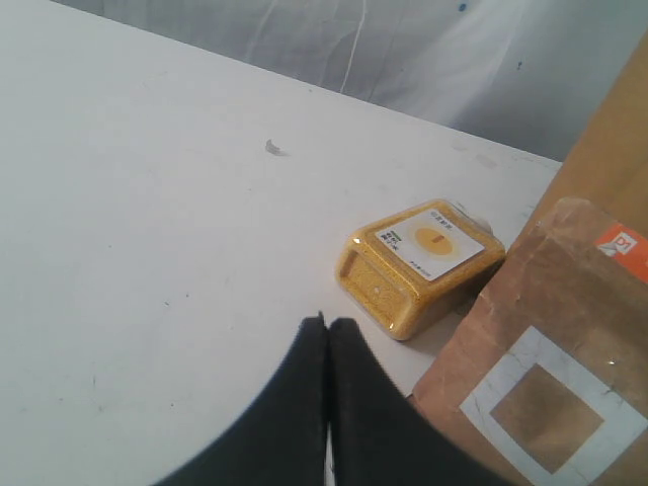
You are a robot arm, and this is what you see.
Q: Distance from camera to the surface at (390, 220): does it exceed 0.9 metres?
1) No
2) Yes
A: 1
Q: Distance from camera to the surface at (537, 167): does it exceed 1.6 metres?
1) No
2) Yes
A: 1
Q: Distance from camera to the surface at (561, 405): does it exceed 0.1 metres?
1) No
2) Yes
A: 2
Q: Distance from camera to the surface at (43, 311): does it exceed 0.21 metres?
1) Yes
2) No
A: 1
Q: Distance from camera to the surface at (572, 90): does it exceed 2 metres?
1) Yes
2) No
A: 2
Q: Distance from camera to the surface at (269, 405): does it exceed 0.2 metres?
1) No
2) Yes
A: 1
